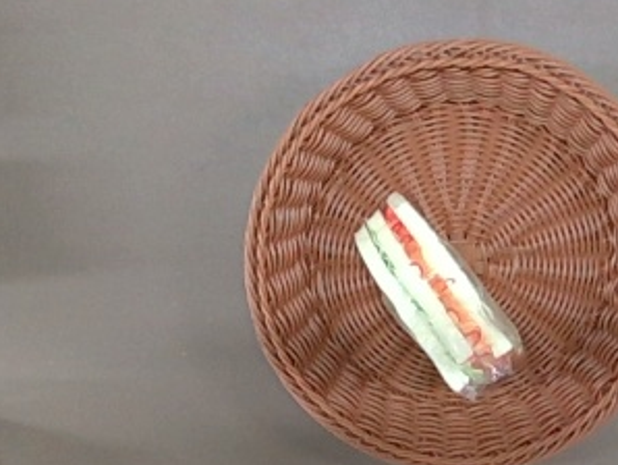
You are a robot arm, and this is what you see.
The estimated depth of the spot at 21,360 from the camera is 64.8 centimetres.
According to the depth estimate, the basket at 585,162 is 55.2 centimetres from the camera.
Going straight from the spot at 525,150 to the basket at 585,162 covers 4.3 centimetres.
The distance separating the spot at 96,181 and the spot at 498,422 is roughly 34.4 centimetres.
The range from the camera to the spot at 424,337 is 49.0 centimetres.
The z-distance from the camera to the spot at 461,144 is 56.8 centimetres.
